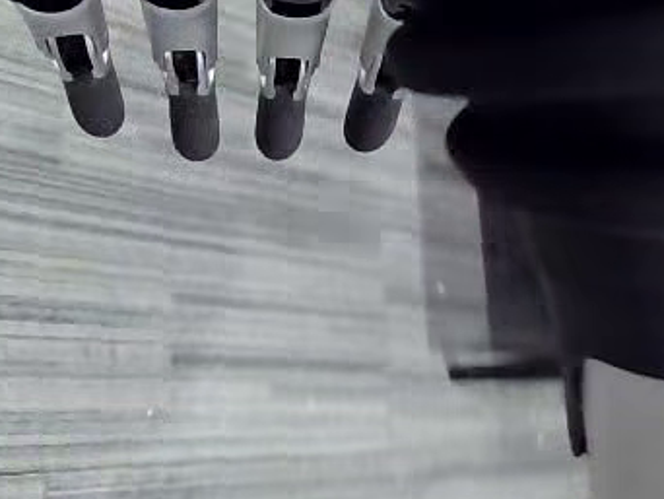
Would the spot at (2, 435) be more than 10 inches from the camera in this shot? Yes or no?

yes

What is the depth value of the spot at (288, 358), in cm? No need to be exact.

72

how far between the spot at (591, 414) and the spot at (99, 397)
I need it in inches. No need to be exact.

22

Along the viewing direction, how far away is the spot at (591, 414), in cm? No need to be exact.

11

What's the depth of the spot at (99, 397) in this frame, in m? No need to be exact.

0.58

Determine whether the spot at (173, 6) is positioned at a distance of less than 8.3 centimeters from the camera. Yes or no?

no

